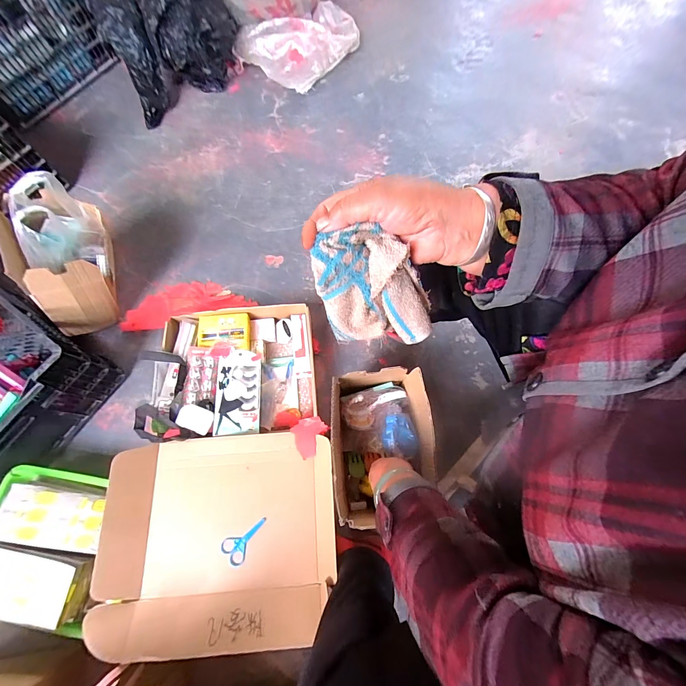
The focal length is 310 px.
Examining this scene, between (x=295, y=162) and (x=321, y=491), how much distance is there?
0.963 m

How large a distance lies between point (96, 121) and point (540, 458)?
165.2 centimetres

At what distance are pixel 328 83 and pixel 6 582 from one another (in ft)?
5.221

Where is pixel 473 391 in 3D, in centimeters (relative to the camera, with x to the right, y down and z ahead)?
(30.6, 11.3, 74.1)

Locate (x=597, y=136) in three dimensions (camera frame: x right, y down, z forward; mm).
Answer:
(830, -672, 1026)

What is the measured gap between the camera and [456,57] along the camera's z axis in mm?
1171

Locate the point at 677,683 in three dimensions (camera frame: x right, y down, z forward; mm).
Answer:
(117, 119, 110)

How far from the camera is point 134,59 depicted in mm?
1047

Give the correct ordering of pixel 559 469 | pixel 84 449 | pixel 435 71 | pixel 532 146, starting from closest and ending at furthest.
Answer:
pixel 559 469, pixel 84 449, pixel 532 146, pixel 435 71

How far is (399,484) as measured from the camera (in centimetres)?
39.9

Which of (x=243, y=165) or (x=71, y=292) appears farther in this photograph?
(x=243, y=165)

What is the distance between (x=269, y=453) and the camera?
0.624 metres

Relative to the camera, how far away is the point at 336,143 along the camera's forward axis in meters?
1.051

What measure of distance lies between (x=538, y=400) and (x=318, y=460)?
0.454 metres

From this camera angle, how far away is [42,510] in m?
0.572

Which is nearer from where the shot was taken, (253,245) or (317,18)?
(253,245)

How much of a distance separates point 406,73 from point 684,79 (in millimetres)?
995

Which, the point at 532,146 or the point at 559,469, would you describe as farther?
the point at 532,146

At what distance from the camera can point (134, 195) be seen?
3.283 ft

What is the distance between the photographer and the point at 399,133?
41.18 inches

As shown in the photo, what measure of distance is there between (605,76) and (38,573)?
6.666 ft

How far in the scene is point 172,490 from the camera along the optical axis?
1.944ft

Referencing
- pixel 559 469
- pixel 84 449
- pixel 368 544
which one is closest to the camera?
pixel 559 469
